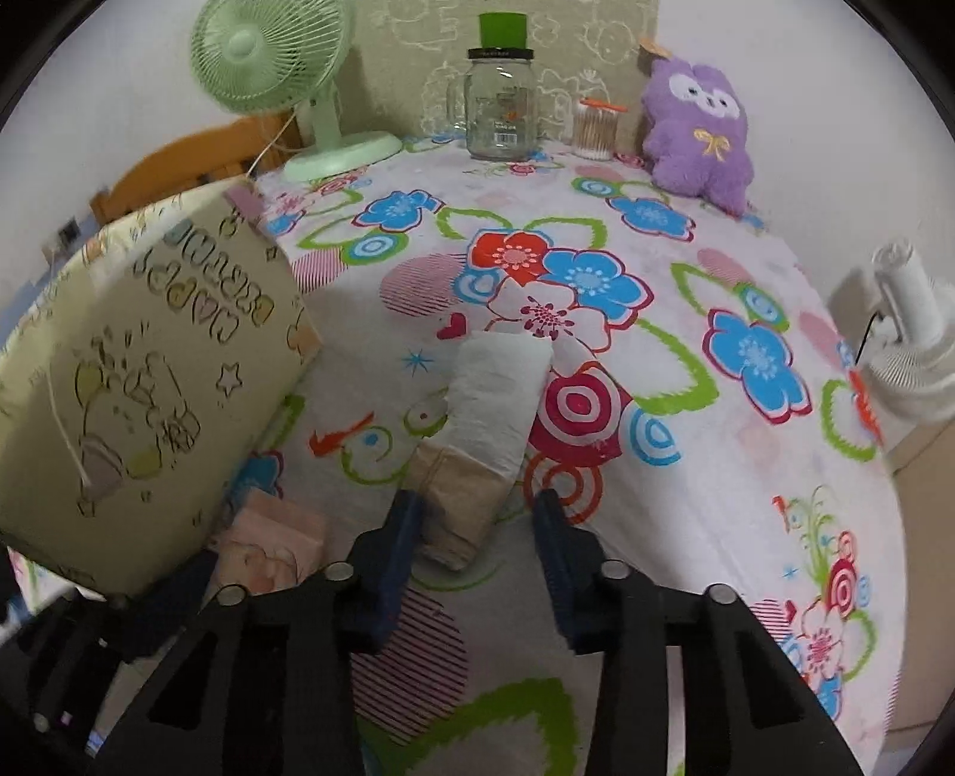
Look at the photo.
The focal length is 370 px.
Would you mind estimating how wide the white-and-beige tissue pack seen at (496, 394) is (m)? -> About 0.031 m.
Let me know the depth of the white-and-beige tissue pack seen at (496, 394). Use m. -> About 0.139 m.
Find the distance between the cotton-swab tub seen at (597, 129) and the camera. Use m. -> About 0.328 m.
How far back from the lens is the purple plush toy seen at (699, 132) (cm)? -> About 25.2 cm.
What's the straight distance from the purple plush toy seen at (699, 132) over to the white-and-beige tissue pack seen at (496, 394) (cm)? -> About 38.9 cm.
